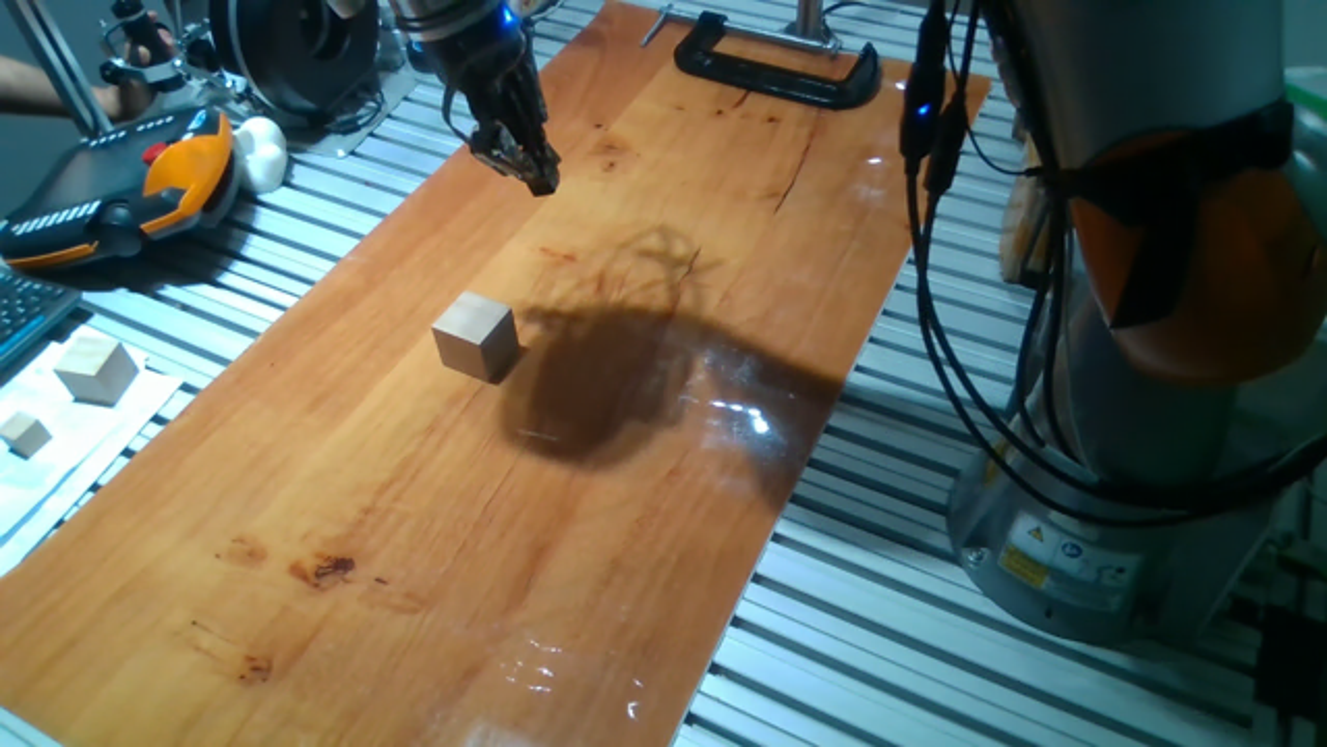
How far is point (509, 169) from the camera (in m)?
0.801
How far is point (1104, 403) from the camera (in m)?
0.665
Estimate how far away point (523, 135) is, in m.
0.792
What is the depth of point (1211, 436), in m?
0.649
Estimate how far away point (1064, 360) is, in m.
0.687
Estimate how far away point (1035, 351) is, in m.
0.715
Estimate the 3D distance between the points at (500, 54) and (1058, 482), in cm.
52.3
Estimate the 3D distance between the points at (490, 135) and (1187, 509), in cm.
58.5
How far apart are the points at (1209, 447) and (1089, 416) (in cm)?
7.9
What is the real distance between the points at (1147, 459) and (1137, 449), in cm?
0.9
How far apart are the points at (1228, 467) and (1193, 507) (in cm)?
3.6
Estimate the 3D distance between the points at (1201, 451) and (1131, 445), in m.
0.046
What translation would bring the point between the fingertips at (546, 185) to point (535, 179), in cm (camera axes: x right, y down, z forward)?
-0.5, 0.0, -2.9
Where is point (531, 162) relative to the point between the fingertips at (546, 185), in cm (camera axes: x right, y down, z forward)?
-0.8, -1.2, -3.9
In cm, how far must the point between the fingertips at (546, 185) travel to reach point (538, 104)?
7.1
